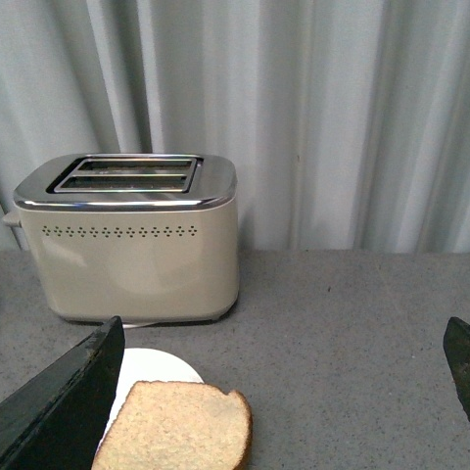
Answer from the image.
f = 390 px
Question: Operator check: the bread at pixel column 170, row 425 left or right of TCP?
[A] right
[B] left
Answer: [B] left

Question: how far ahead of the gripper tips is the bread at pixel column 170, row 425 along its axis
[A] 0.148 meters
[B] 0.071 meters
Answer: [A] 0.148 meters

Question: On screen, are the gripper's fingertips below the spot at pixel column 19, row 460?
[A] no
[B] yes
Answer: [A] no

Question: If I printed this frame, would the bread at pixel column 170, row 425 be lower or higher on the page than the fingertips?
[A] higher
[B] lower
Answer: [B] lower

